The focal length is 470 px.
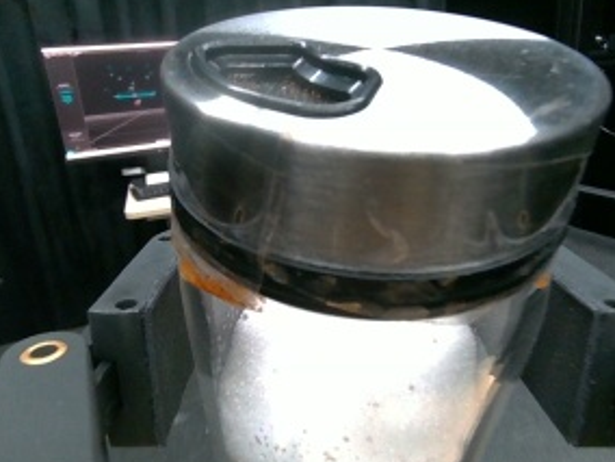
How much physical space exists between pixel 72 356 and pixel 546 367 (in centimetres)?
8.1

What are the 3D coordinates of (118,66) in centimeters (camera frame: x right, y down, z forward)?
(-67.6, -58.7, 164.7)

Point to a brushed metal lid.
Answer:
(403,90)

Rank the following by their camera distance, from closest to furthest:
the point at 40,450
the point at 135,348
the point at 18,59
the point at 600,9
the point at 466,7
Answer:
the point at 40,450
the point at 135,348
the point at 600,9
the point at 466,7
the point at 18,59

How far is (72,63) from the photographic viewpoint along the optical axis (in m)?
1.586

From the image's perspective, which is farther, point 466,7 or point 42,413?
point 466,7

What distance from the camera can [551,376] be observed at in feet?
0.281

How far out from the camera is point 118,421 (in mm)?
78

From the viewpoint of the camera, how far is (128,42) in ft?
5.452

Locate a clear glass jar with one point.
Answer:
[349, 402]

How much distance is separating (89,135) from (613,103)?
161.6 cm

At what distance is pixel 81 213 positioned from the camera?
1918mm

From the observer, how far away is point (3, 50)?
1.717 m

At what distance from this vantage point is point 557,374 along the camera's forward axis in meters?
0.084

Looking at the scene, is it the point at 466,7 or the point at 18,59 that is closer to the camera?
the point at 466,7

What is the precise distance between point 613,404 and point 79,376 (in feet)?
0.274

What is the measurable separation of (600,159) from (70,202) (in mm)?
1871

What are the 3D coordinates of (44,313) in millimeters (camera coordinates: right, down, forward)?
(-1118, 350, 1957)

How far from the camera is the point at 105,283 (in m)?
2.009
